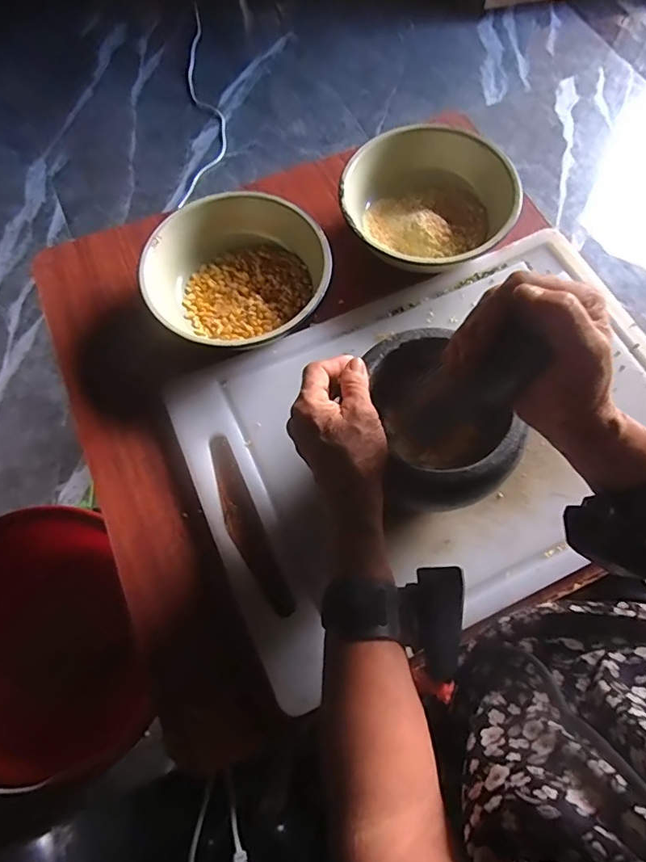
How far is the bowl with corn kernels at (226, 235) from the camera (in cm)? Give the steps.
Endpoints: (138, 269), (333, 269)
Real span ~ 20.5 cm
Span in pixels = 333 - 138 = 195 px
Focal length ~ 500 px
Distance from the camera = focal length * real span / span in pixels = 500 * 20.5 / 195 = 52.6 cm
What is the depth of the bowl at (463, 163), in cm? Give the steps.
Endpoints: (339, 197), (524, 197)
Real span ~ 21.0 cm
Span in pixels = 524 - 339 = 185 px
Distance from the camera = focal length * real span / span in pixels = 500 * 21.0 / 185 = 56.8 cm
